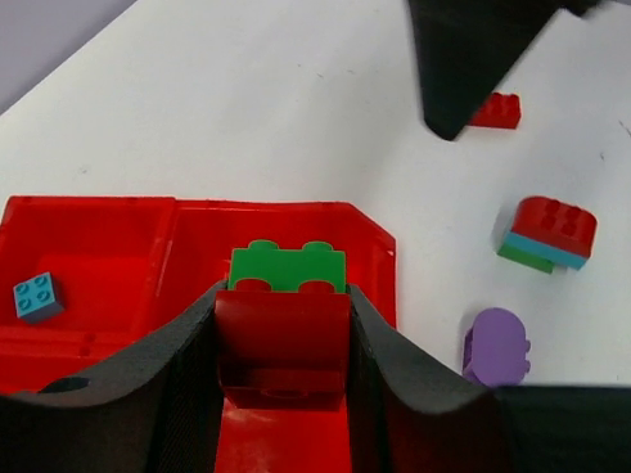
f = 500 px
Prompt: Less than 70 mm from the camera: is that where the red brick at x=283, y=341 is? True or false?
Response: False

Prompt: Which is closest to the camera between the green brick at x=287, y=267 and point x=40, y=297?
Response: The green brick at x=287, y=267

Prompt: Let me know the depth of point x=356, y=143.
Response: 521 mm

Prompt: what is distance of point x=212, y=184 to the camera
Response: 496 mm

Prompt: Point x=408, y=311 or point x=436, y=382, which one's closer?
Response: Point x=436, y=382

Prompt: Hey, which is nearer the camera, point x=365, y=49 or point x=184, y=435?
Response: Point x=184, y=435

